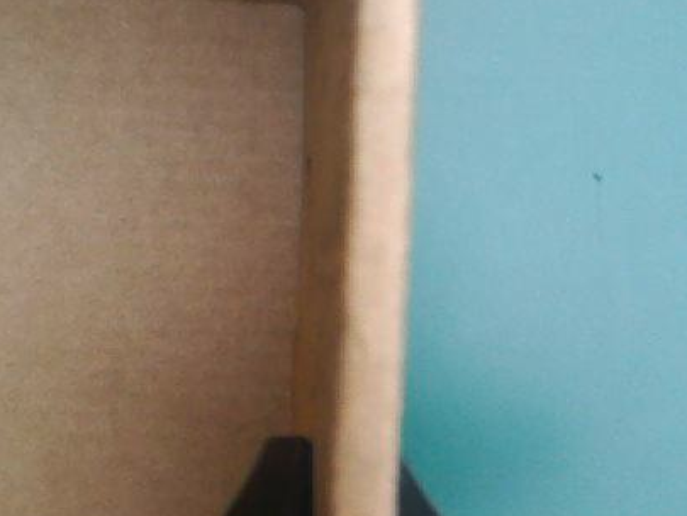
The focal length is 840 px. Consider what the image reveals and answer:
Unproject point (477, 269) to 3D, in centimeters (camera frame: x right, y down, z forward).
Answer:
(2.8, 0.2, 17.4)

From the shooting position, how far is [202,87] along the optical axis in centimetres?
15.7

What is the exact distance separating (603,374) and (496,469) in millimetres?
29

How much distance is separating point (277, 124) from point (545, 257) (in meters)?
0.061

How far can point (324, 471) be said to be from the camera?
0.266 ft

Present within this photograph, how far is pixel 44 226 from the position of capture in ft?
0.519

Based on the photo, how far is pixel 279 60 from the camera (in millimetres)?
158

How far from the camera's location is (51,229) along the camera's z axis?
15.8cm

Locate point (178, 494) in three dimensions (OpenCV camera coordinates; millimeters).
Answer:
(-32, 47, 163)

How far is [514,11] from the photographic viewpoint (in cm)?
17.4

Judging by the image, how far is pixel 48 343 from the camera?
16.0cm

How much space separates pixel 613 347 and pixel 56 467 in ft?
0.375

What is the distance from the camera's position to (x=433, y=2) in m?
0.173

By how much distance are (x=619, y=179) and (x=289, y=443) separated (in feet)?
0.320

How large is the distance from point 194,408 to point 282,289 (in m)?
0.029

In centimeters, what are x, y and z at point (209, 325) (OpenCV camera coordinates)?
(-2.6, 1.3, 16.1)

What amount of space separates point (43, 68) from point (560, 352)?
0.380 feet

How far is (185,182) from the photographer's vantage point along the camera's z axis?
0.521ft
